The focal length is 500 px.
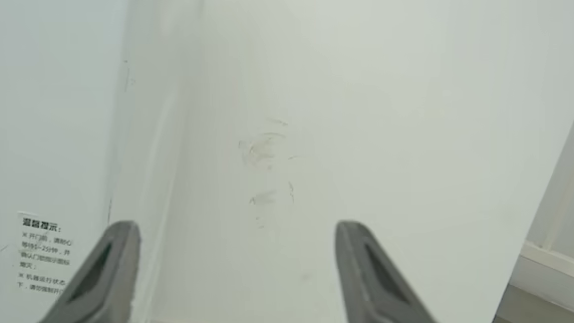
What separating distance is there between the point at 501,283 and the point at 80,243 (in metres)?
0.925

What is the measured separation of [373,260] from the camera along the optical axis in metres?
0.102

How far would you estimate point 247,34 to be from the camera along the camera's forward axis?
0.867m

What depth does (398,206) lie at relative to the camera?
37.59 inches

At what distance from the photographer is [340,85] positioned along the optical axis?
0.898 m

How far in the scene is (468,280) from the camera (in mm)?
998

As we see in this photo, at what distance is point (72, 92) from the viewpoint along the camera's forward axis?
260mm

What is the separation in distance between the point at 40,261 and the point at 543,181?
3.011 ft

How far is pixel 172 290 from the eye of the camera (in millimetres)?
962

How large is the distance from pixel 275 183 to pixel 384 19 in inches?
13.23

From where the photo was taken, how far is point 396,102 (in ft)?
2.989

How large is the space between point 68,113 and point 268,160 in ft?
2.176

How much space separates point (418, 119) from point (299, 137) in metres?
0.213

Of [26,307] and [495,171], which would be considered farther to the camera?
[495,171]

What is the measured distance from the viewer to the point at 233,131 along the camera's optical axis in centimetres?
90.3

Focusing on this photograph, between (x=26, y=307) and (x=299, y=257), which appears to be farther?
(x=299, y=257)

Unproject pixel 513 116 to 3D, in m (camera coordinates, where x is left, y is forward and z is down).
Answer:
(-0.396, 0.932, -0.076)

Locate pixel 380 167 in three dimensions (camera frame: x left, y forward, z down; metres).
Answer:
(-0.169, 0.936, 0.011)

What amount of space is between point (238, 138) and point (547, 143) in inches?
21.86

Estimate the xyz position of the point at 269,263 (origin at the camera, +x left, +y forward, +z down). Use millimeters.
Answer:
(35, 964, 200)

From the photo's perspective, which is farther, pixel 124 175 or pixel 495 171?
pixel 495 171
